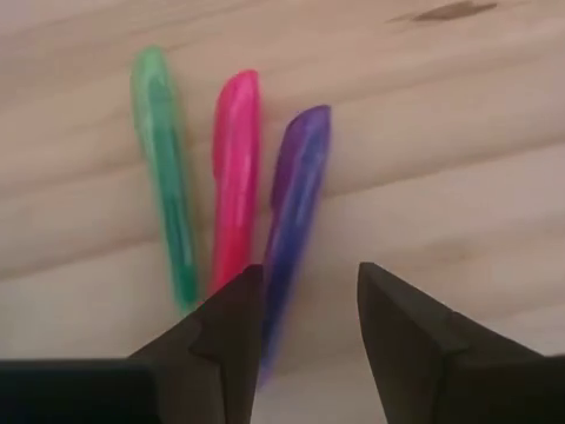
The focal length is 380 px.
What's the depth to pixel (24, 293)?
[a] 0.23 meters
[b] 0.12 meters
b
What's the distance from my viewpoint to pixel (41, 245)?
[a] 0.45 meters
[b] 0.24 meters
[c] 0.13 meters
c
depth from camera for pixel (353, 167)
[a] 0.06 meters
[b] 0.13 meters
b
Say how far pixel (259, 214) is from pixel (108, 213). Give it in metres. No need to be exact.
0.05 meters.
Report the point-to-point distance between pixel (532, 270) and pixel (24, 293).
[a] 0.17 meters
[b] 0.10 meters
a
